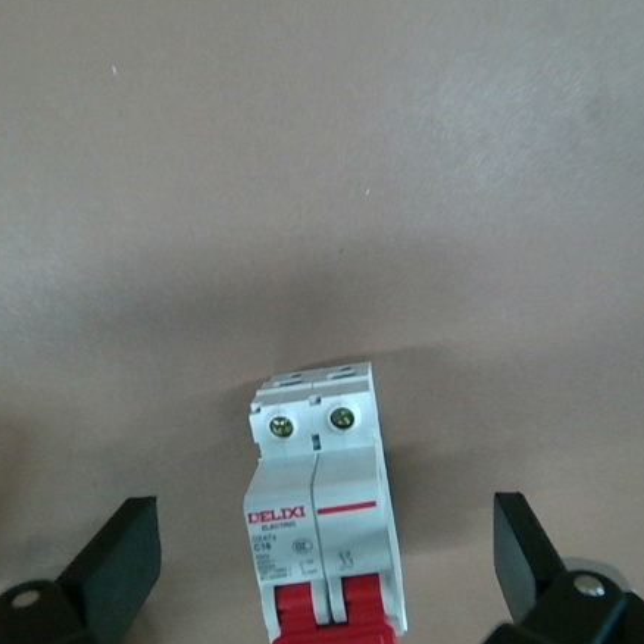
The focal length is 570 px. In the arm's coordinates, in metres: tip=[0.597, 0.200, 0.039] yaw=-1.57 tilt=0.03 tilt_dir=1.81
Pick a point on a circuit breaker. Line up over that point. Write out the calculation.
Circuit breaker: at (324, 510)
Going straight down, the gripper lands at: (326, 504)
Gap right in the image ~ 0.001 m
Gap up in the image ~ 0.007 m
Image right, in the arm's axes = (cos(yaw), sin(yaw)) = (cos(-1.57), sin(-1.57)) = (0.001, -1.000)
Image up, in the arm's axes = (-sin(yaw), cos(yaw)) = (1.000, 0.001)
Move = gap right * image right + gap up * image up = 0.001 * (0.001, -1.000) + 0.007 * (1.000, 0.001) = (0.007, -0.001) m
Target = tip + move = (0.597, 0.200) + (0.007, -0.001) = (0.604, 0.199) m
Length of the move = sqrt(0.007**2 + (-0.001)**2) = 0.007 m
Lined up to begin with (within 0.02 m)? 0.007 < 0.02, so yes
